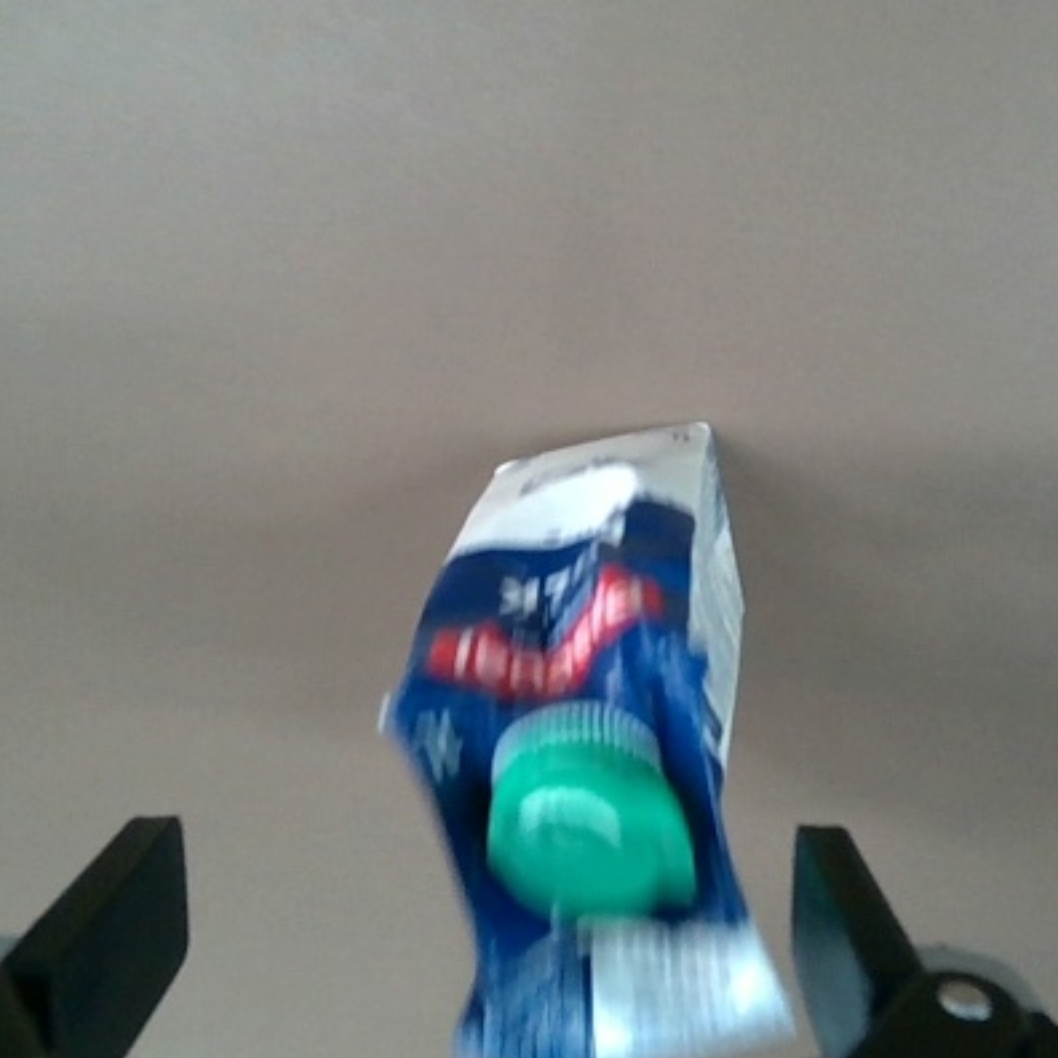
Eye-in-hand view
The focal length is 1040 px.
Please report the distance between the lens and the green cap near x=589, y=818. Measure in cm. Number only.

16.4

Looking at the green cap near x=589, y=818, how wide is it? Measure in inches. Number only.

1.2

